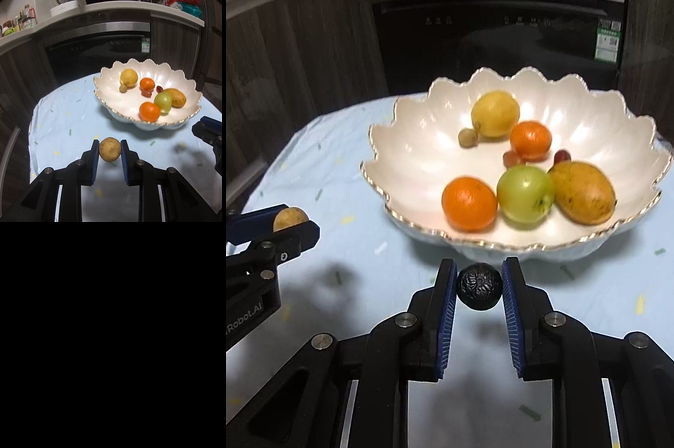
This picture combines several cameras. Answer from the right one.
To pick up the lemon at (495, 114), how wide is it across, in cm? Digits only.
5.6

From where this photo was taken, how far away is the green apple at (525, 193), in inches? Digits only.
8.3

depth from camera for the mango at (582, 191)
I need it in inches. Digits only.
8.5

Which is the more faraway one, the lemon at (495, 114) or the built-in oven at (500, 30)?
built-in oven

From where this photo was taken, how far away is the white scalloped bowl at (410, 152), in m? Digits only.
0.288

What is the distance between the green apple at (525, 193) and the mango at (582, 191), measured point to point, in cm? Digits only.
4.8

